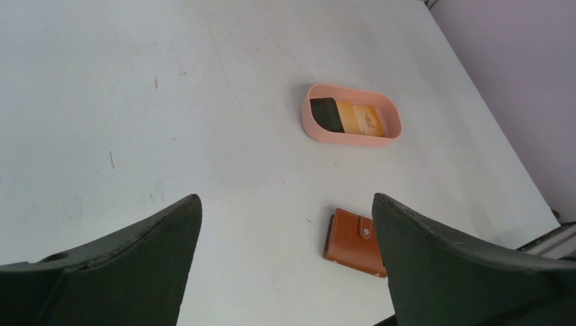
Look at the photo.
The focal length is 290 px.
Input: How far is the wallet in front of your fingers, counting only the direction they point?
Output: roughly 3.7 in
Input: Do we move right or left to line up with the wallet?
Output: right
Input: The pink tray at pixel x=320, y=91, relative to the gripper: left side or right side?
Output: right
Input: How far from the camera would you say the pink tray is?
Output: roughly 20.9 in
